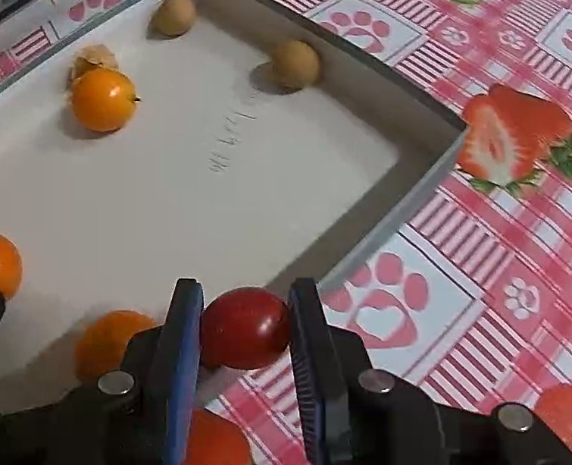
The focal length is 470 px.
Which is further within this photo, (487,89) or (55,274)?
(487,89)

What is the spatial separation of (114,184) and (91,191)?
0.013m

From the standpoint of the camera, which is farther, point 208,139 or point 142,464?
point 208,139

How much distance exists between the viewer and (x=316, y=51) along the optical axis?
0.235 metres

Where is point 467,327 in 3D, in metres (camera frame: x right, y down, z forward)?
(0.078, 0.042, 0.187)

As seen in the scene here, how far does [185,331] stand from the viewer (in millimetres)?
100

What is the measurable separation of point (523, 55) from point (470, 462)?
0.884 feet

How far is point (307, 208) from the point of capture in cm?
21.4

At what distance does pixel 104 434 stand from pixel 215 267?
0.137 meters

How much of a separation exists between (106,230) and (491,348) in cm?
18.5

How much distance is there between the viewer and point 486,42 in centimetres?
26.7

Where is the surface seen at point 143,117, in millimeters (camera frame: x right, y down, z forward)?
(-79, -63, 246)

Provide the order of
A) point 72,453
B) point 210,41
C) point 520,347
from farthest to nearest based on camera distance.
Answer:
point 210,41 → point 520,347 → point 72,453

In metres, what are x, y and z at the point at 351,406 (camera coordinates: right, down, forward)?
(0.012, 0.032, 0.081)

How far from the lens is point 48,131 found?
24.7 centimetres

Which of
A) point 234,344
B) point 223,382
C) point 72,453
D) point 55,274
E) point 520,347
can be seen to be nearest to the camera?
point 72,453

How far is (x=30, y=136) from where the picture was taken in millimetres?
247

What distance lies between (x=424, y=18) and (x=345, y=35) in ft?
0.195

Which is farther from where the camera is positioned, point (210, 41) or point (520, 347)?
point (210, 41)

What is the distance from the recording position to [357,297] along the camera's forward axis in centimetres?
19.7

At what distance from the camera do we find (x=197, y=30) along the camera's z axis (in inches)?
10.91

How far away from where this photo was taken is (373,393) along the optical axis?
8.1 centimetres

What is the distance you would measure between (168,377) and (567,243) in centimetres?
19.9
